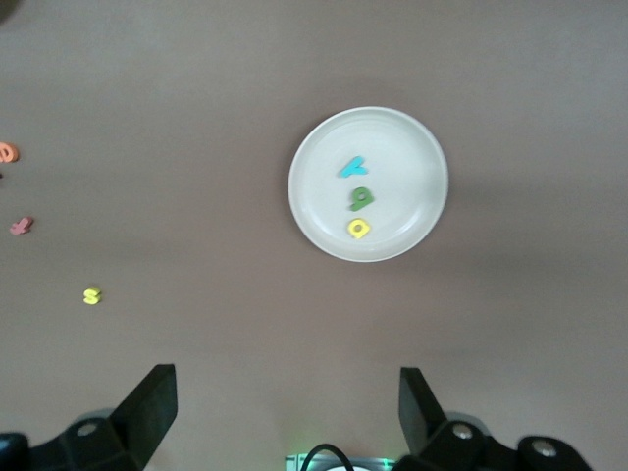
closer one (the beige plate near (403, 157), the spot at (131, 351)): The beige plate near (403, 157)
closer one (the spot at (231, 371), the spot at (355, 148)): The spot at (355, 148)
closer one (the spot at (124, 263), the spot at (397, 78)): The spot at (397, 78)
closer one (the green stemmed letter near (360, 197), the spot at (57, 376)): The green stemmed letter near (360, 197)
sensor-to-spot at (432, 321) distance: 56.4 cm
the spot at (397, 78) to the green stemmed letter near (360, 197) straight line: 15.1 cm
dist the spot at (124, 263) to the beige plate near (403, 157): 42.0 cm
